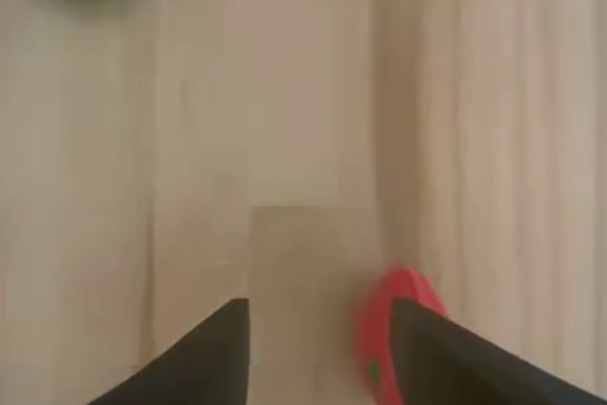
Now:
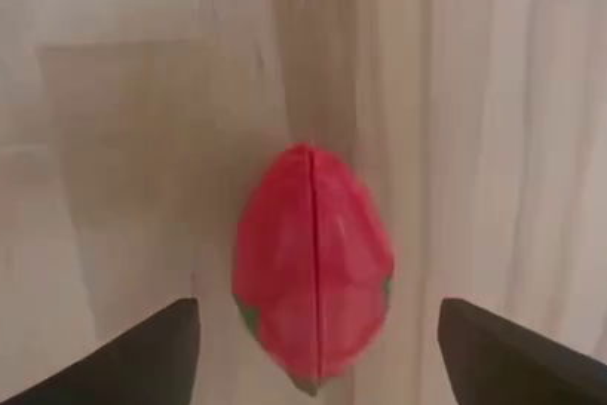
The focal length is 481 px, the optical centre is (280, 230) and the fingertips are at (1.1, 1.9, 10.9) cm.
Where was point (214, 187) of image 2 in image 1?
[340, 296]
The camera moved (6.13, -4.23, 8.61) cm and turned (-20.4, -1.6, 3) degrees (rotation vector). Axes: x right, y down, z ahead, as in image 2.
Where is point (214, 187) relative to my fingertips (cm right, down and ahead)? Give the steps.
Same point in image 1: (340, 296)
Lens distortion: small
Without the rotation = (340, 296) rotated by (20.4, 1.6, -3) degrees = (354, 119)
Shift in x = 354 - 214 = 140 px
Pixels from centre = 354 - 280 = 74 px
Depth = (focal length * move right - pixels from centre * move ahead) / shift = (481 * 6.13 - 74 * 8.61) / 140 = (2948.53 - 637.14) / 140 = 2311.39 / 140 = 16.5 cm
Right of the camera = (x - centre x) * depth / focal length = (214 - 280) * 16.5 / 481 = -2.3 cm
Down from the camera = (y - centre y) * depth / focal length = (187 - 230) * 16.5 / 481 = -1.5 cm
From the fingertips = (right, down, depth) - fingertips = (-2.3, -1.5, 16.5) - (1.1, 1.9, 10.9) = (-3.4, -3.4, 5.6) cm
Between the fingers? no
